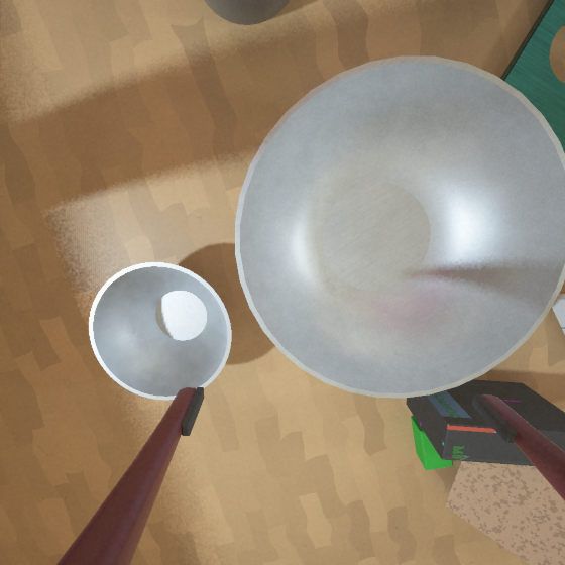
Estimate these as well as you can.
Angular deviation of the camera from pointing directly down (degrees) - 10°
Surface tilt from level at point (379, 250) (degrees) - 0°
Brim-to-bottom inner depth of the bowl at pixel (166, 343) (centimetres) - 4.2 cm
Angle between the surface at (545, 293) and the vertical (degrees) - 18°
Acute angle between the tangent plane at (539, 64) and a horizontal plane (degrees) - 0°
